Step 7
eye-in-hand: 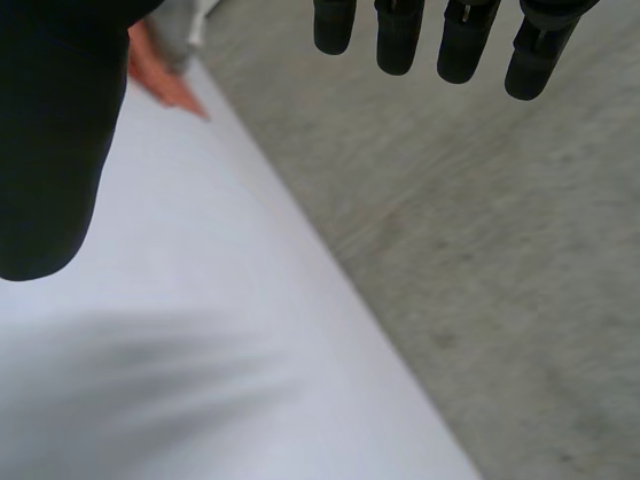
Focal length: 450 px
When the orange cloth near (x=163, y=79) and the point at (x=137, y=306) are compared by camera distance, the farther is the orange cloth near (x=163, y=79).
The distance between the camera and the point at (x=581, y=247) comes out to 60 centimetres.
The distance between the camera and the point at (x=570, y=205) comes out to 61 centimetres.
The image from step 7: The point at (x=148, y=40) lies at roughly 54 centimetres from the camera.
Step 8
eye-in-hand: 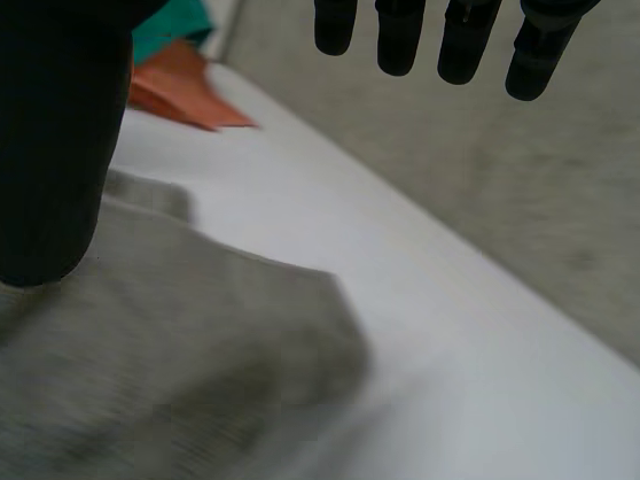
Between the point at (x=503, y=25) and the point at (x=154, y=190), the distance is 50 centimetres.
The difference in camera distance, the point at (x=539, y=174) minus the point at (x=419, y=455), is 32 centimetres.
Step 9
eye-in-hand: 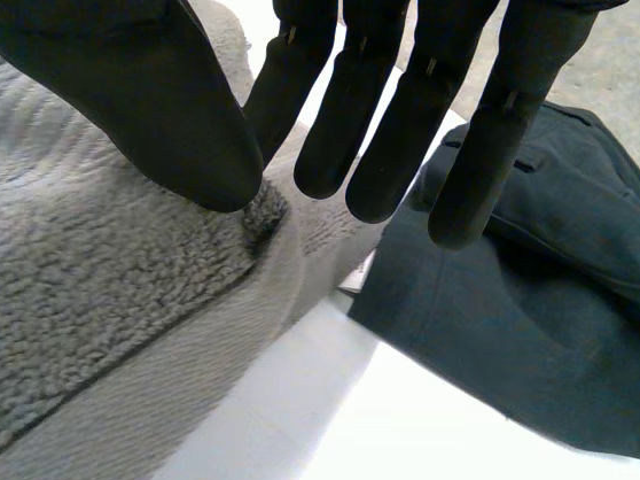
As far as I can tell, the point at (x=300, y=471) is 15 centimetres from the camera.
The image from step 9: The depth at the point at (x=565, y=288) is 22 centimetres.
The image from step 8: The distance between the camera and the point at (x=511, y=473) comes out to 30 centimetres.
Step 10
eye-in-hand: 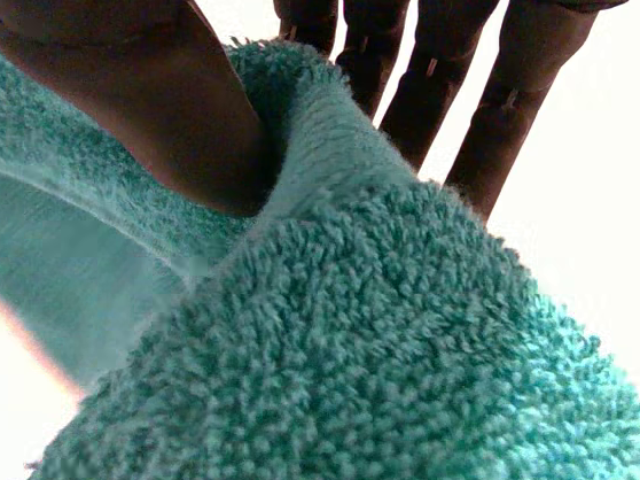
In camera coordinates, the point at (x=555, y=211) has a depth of 57 centimetres.
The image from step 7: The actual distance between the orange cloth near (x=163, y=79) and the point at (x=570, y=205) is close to 56 centimetres.
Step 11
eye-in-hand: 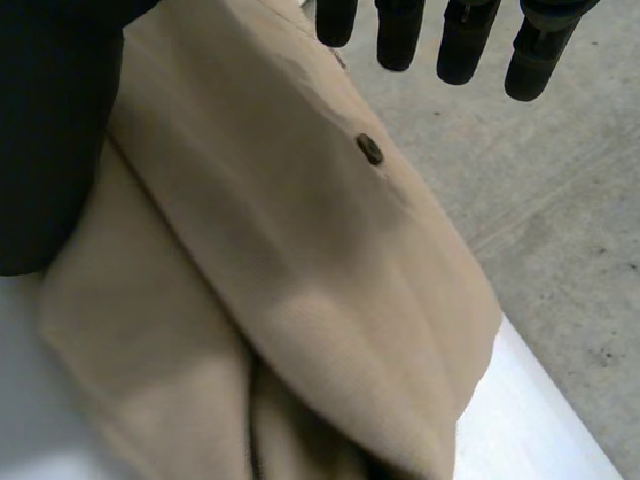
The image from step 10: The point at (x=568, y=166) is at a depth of 57 centimetres.
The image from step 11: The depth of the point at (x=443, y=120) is 72 centimetres.
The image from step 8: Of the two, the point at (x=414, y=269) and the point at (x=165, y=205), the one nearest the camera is the point at (x=165, y=205).
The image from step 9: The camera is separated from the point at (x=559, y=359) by 21 centimetres.
